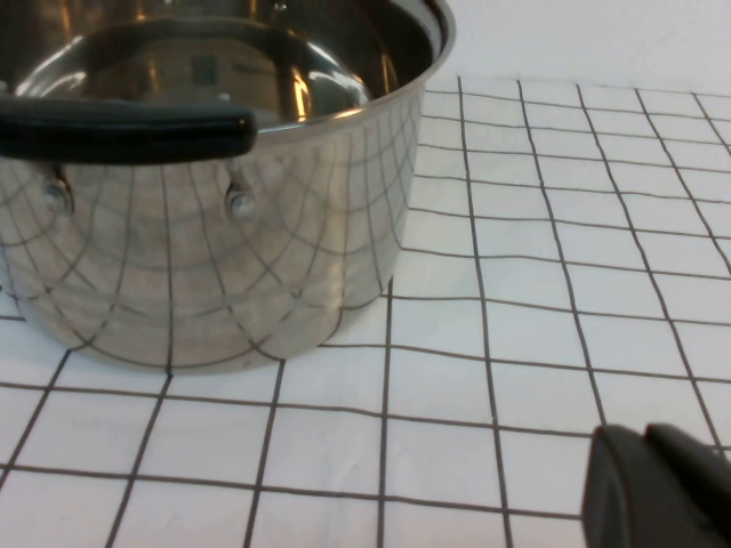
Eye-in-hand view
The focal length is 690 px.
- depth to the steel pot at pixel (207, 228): 10 in
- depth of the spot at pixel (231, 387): 12 in
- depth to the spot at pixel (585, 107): 21 in
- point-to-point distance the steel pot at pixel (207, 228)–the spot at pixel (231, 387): 3 in
